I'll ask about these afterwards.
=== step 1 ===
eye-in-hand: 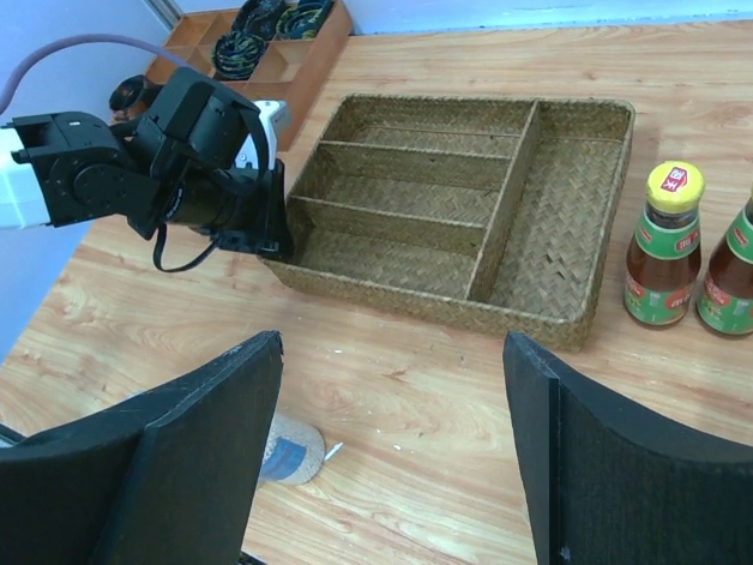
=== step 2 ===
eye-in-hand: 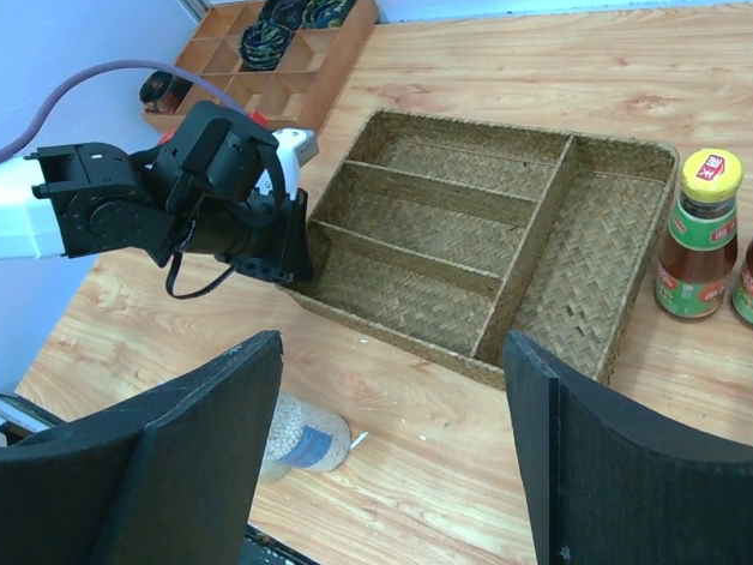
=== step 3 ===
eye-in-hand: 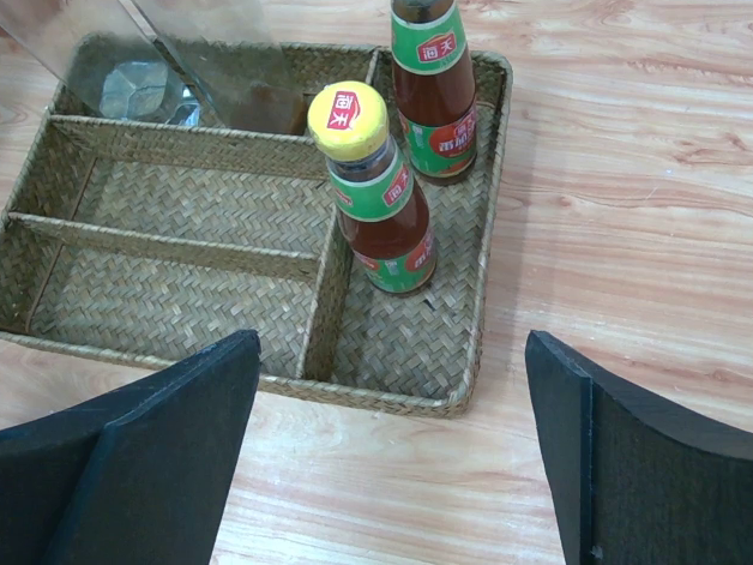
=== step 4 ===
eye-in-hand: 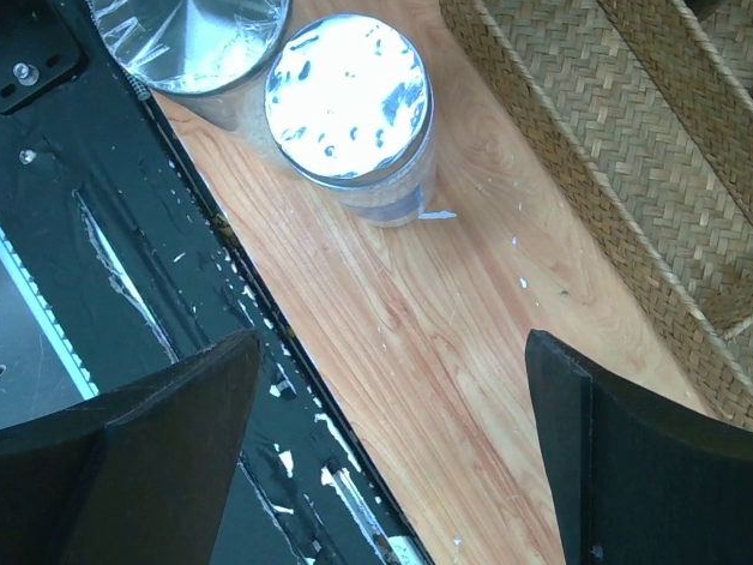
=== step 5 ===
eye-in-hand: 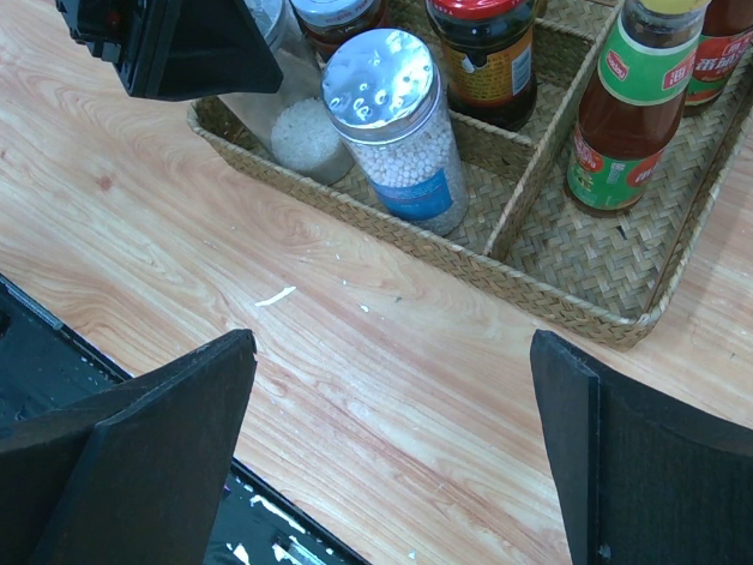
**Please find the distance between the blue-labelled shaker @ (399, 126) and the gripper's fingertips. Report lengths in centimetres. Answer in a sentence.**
Measured from the fingertips, the blue-labelled shaker @ (399, 126) is 12.8 cm away.

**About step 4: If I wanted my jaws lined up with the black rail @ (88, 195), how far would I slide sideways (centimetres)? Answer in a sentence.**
The left/right gap between the gripper fingers and the black rail @ (88, 195) measures 20.3 cm to the left.

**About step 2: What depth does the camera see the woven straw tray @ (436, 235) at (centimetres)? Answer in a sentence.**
The woven straw tray @ (436, 235) is at a depth of 57.1 cm.

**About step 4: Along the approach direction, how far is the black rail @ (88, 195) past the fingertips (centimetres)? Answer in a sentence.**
The remaining forward travel before the fingers are even with the black rail @ (88, 195) is 17.0 cm.

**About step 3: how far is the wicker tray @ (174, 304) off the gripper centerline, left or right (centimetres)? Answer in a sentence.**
To line the gripper up with the wicker tray @ (174, 304), it needs to move 17.9 cm to the left.

